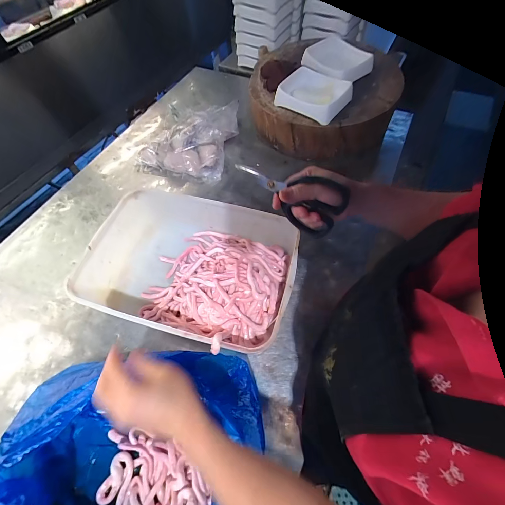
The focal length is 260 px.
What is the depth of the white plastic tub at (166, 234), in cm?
50.7
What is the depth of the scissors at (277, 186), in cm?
39.3
